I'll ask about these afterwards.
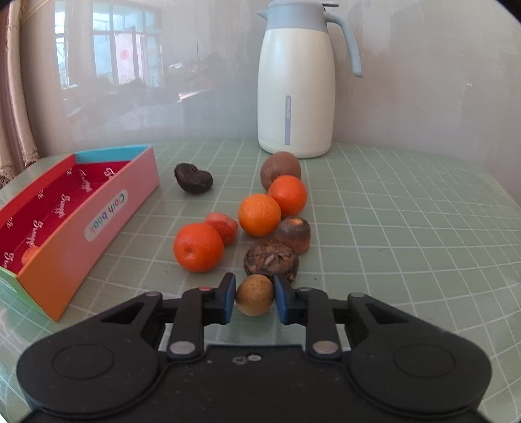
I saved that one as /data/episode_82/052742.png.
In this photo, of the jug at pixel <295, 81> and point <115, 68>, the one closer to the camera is the jug at pixel <295, 81>.
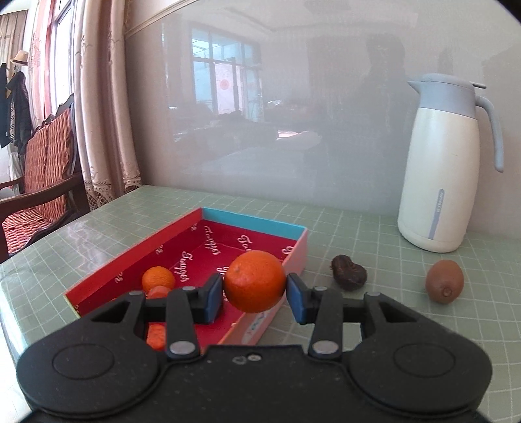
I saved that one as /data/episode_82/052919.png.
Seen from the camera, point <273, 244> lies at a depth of 313 mm.
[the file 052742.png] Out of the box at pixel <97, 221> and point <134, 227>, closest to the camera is the box at pixel <97, 221>.
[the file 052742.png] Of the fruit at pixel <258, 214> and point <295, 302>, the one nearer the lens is point <295, 302>.
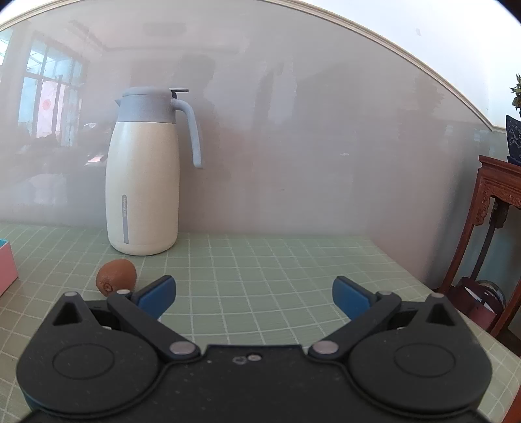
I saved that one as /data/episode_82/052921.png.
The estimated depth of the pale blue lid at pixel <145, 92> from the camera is 287 mm.
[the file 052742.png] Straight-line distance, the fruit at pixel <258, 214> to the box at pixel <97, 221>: 151 mm.
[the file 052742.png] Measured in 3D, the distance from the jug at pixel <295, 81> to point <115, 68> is 419 mm.
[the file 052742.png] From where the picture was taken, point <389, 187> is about 298 mm away.
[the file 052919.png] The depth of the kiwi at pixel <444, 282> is 192 mm.
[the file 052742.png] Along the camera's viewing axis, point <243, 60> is 392 mm out.
